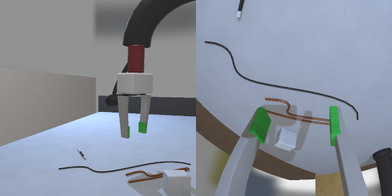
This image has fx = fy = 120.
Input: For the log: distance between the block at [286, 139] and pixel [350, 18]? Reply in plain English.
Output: 0.275 meters
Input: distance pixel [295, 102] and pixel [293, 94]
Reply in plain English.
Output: About 0.021 meters.
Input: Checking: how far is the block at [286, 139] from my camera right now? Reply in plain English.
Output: Close to 0.275 meters.
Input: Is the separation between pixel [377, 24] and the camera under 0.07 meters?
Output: no
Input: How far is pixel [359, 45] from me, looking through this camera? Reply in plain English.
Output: Approximately 0.135 meters.
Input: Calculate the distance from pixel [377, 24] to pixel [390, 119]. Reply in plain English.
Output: Just about 0.237 meters.
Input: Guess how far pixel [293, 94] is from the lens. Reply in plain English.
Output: Around 0.216 meters.
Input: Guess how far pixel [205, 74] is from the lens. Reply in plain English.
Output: It's 0.227 meters away.
